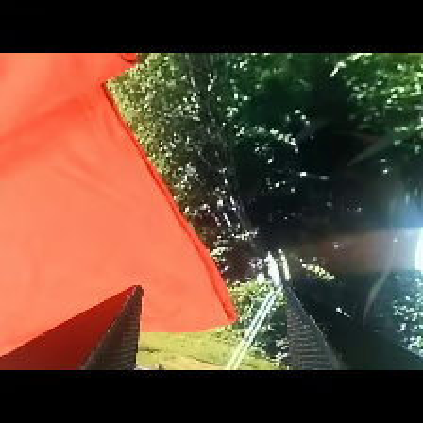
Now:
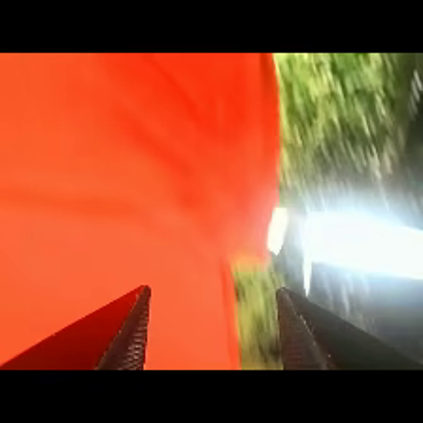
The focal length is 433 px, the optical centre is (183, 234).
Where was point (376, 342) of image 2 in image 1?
on the gripper
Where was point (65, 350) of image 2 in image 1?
on the gripper
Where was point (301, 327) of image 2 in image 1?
on the gripper
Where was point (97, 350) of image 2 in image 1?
on the gripper
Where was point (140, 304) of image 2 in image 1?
on the gripper
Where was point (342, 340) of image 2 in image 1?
on the gripper
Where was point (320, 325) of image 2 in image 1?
on the gripper
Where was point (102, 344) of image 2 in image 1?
on the gripper
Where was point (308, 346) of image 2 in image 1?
on the gripper
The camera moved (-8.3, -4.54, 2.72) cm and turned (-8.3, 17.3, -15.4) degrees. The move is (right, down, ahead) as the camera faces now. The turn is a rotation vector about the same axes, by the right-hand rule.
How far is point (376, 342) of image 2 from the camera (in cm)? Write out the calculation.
In image 1: it moves with the camera, so can't triangulate
Estimated depth ≈ 11.7 cm
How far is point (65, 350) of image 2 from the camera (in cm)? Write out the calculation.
In image 1: it moves with the camera, so can't triangulate
Estimated depth ≈ 10.9 cm
